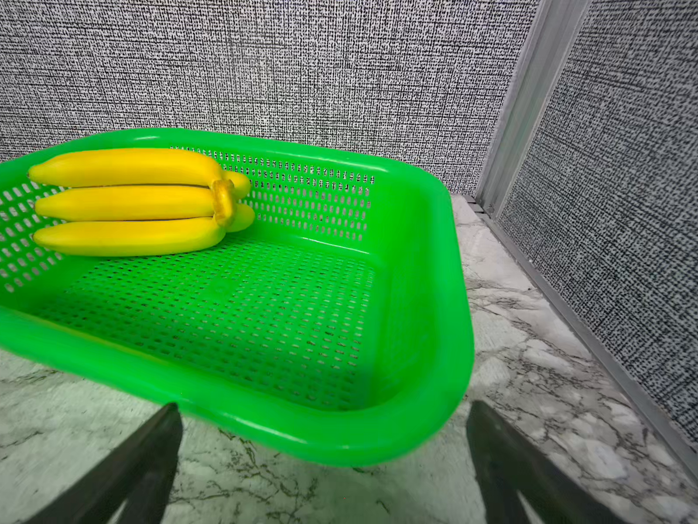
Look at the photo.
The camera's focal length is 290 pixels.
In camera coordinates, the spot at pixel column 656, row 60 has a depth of 0.300 m.
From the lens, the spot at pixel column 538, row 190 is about 0.436 m away.
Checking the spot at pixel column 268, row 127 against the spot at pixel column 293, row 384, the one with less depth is the spot at pixel column 293, row 384.
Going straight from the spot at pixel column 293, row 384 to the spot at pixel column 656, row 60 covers 0.432 m.
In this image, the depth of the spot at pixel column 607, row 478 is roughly 0.192 m.
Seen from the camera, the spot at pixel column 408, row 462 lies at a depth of 0.184 m.
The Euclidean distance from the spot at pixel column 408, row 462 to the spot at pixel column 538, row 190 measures 0.400 m.
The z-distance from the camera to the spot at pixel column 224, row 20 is 0.336 m.
